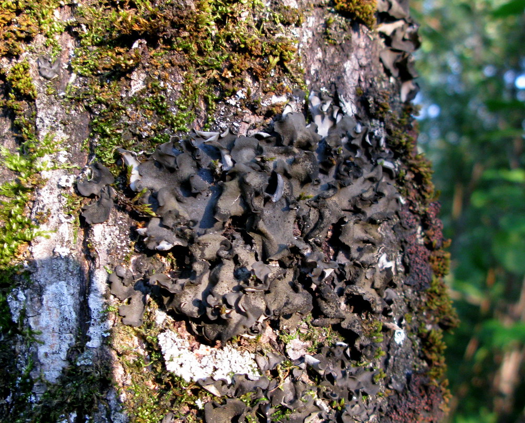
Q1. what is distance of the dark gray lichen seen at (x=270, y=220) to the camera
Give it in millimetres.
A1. approximately 207 millimetres

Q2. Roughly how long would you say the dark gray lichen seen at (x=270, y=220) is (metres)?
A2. approximately 0.125 metres

